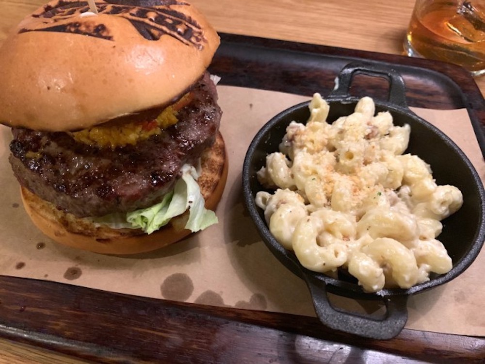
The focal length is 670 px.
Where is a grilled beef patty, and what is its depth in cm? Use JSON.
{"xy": [118, 166], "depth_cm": 36.2}
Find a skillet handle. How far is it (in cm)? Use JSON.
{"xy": [359, 320], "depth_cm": 32.1}
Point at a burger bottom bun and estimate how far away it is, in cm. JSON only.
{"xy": [128, 237], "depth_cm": 37.3}
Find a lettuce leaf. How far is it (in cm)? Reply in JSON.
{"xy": [169, 208], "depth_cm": 37.0}
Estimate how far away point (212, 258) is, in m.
0.39
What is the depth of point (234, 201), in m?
0.42
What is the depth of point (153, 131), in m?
0.37
